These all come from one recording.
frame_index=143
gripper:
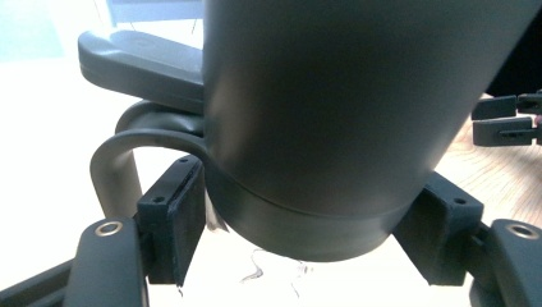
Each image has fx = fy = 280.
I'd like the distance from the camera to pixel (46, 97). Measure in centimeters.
Approximately 31.2 centimetres.
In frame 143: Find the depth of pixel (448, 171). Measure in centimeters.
Approximately 28.3 centimetres.
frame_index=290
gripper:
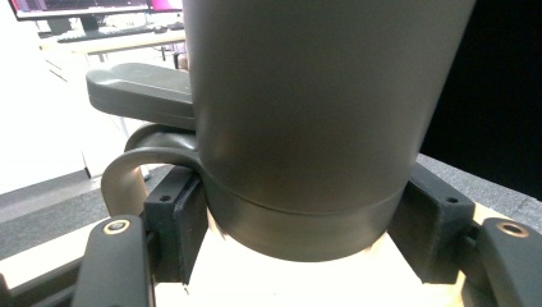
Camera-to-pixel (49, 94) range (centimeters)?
Approximately 145.5 centimetres.
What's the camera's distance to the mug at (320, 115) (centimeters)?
Approximately 5.2 centimetres.
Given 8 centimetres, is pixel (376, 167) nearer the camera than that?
Yes.
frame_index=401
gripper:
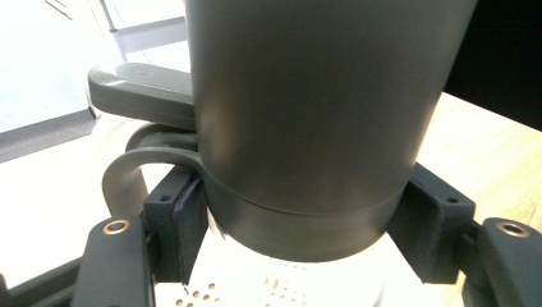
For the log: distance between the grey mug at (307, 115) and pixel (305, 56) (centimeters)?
Approximately 1.1 centimetres.
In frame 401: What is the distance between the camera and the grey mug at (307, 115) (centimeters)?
Approximately 5.3 centimetres.
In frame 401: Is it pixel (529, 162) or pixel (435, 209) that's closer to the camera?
Pixel (435, 209).
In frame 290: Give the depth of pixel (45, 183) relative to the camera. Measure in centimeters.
Approximately 151.2 centimetres.
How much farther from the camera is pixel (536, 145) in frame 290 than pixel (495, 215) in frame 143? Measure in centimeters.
44.4 centimetres.
